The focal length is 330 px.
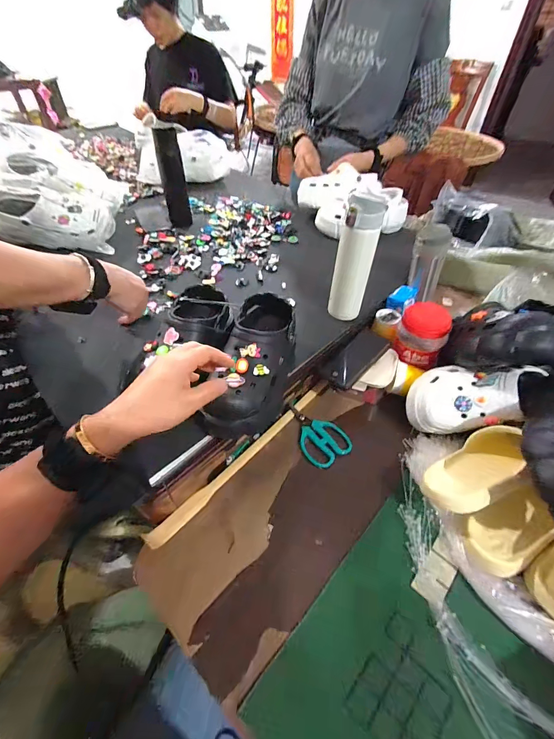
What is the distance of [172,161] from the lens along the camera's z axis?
2.745 ft

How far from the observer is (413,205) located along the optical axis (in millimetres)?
1593

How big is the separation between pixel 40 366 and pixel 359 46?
1.09 metres

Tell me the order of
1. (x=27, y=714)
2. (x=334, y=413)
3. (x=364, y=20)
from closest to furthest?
(x=27, y=714) → (x=334, y=413) → (x=364, y=20)

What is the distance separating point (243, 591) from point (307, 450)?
230 mm

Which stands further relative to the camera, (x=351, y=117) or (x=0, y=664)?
(x=351, y=117)

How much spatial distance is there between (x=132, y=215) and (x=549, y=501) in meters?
1.13

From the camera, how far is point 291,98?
1040 millimetres

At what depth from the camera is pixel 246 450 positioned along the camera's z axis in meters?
0.59

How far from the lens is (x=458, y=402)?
53.7 cm

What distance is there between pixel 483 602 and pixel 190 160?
4.365 ft

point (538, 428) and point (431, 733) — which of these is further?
point (538, 428)

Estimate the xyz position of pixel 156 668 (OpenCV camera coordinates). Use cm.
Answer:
(-17.7, 43.8, 48.8)

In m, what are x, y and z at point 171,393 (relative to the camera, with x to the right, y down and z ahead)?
(-0.102, 0.024, 0.323)

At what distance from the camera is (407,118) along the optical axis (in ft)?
3.05

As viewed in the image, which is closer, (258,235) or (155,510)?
(155,510)

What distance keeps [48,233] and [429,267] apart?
89.0 cm

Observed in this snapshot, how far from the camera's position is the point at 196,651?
40.2 centimetres

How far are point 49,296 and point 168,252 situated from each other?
43.2 cm

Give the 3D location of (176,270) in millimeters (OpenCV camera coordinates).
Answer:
(-236, -233, 785)

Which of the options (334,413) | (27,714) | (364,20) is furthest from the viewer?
(364,20)

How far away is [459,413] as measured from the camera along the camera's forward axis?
53.8 centimetres

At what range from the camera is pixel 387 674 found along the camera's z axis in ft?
1.23
